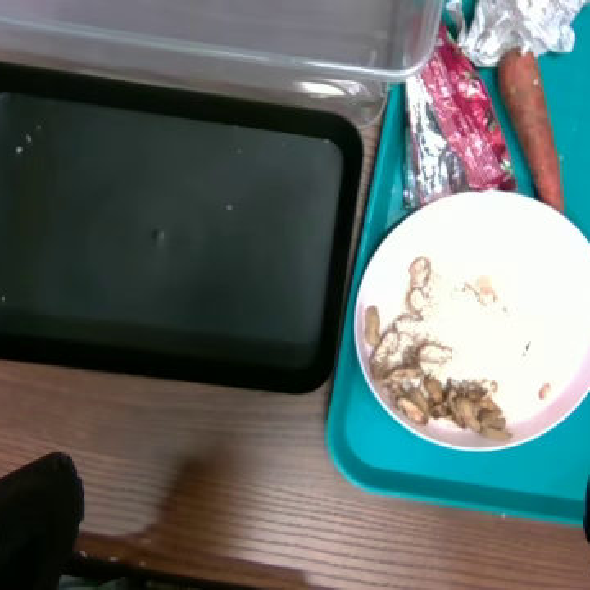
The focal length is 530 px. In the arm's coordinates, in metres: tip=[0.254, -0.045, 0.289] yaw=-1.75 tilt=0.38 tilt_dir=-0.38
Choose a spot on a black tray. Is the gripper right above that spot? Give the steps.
Black tray: pixel (143, 205)
Spot straight below the gripper: (301, 309)
Gap right in the image ≈ -0.112 m
Gap up in the image ≈ 0.073 m
Image right, in the arm's axes = (cos(yaw), sin(yaw)) = (cos(-1.75), sin(-1.75)) = (-0.178, -0.984)
Image up, in the arm's axes = (-sin(yaw), cos(yaw)) = (0.984, -0.178)
Move = gap right × image right + gap up × image up = -0.112 × (-0.178, -0.984) + 0.073 × (0.984, -0.178) = (0.092, 0.097) m
Target = tip + move = (0.254, -0.045) + (0.092, 0.097) = (0.346, 0.052) m
Distance to move = √(0.092² + 0.097²) = 0.134 m
Lined up (within 0.02 m)? 0.134 ≥ 0.02, so no
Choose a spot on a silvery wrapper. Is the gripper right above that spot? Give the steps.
Silvery wrapper: pixel (525, 25)
Spot straight below the gripper: (301, 309)
Gap right in the image ≈ 0.145 m
Gap up in the image ≈ 0.193 m
Image right, in the arm's axes = (cos(yaw), sin(yaw)) = (cos(-1.75), sin(-1.75)) = (-0.178, -0.984)
Image up, in the arm's axes = (-sin(yaw), cos(yaw)) = (0.984, -0.178)
Move = gap right × image right + gap up × image up = 0.145 × (-0.178, -0.984) + 0.193 × (0.984, -0.178) = (0.164, -0.177) m
Target = tip + move = (0.254, -0.045) + (0.164, -0.177) = (0.418, -0.222) m
Distance to move = √(0.164² + (-0.177)²) = 0.241 m
Lined up (within 0.02 m)? 0.241 ≥ 0.02, so no
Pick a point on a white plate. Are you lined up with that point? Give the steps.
White plate: pixel (492, 235)
Spot straight below the gripper: (301, 309)
Gap right in the image ≈ 0.136 m
Gap up in the image ≈ 0.056 m
Image right, in the arm's axes = (cos(yaw), sin(yaw)) = (cos(-1.75), sin(-1.75)) = (-0.178, -0.984)
Image up, in the arm's axes = (-sin(yaw), cos(yaw)) = (0.984, -0.178)
Move = gap right × image right + gap up × image up = 0.136 × (-0.178, -0.984) + 0.056 × (0.984, -0.178) = (0.031, -0.144) m
Target = tip + move = (0.254, -0.045) + (0.031, -0.144) = (0.285, -0.189) m
Distance to move = √(0.031² + (-0.144)²) = 0.147 m
Lined up (within 0.02 m)? 0.147 ≥ 0.02, so no
